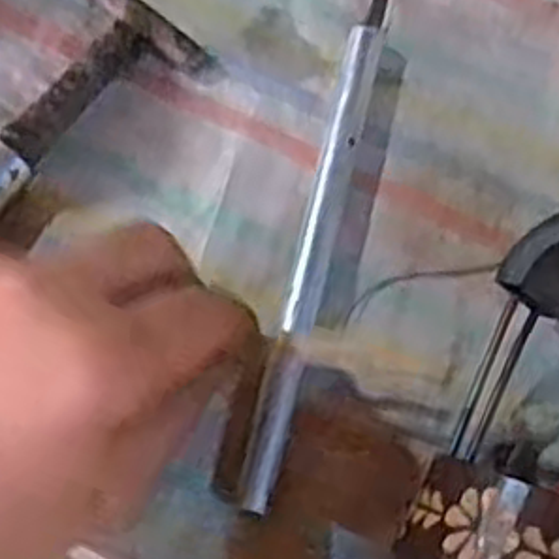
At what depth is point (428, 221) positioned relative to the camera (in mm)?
380

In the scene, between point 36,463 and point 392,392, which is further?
point 392,392

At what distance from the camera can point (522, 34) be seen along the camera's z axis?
399mm

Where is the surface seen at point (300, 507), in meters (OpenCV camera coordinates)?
(0.006, 0.071, 0.343)

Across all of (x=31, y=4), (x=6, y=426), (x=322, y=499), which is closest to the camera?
(x=6, y=426)

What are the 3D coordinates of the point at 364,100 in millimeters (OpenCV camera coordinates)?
(28, -59, 379)

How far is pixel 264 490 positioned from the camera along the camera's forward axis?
1.111 ft

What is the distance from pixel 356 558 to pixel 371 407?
4.8 centimetres

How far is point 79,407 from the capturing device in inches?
10.36

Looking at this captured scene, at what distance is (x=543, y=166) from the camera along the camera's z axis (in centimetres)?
38.6

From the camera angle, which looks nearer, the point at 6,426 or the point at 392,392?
the point at 6,426

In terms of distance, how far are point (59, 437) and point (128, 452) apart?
0.029m

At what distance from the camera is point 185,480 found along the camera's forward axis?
0.345 metres

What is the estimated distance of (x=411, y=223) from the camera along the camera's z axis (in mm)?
379

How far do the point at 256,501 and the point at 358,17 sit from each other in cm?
17.1

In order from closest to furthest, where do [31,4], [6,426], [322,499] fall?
[6,426] → [322,499] → [31,4]

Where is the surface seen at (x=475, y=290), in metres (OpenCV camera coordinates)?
(0.065, 0.004, 0.374)

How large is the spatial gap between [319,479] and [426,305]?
69mm

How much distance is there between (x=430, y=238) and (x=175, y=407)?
120 mm

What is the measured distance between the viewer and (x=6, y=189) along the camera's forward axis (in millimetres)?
354

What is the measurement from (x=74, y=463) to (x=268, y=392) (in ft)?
0.307

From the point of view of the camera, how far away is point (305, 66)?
1.281 ft
